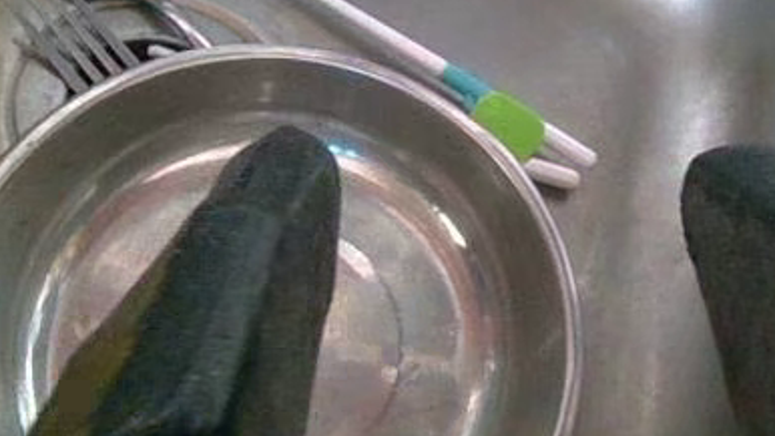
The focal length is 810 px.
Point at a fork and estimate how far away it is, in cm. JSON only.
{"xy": [75, 43], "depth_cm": 25.7}
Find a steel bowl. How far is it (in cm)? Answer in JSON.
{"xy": [450, 362], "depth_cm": 20.9}
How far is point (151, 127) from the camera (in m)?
0.209
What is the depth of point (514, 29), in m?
0.307
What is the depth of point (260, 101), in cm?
22.2
